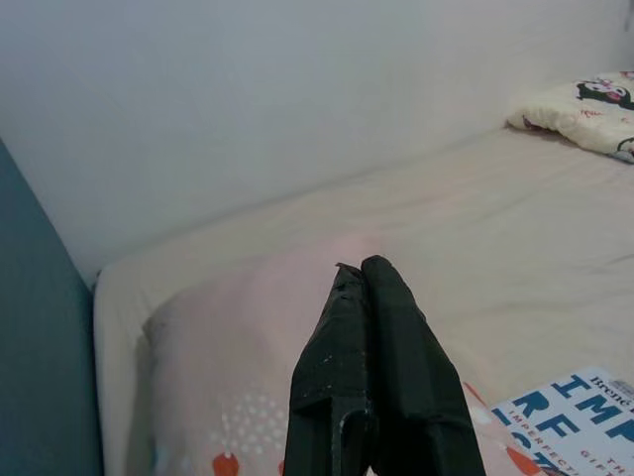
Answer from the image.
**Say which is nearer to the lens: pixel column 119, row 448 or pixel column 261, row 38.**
pixel column 119, row 448

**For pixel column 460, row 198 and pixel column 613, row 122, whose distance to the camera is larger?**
pixel column 613, row 122

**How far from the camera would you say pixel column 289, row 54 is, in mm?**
840

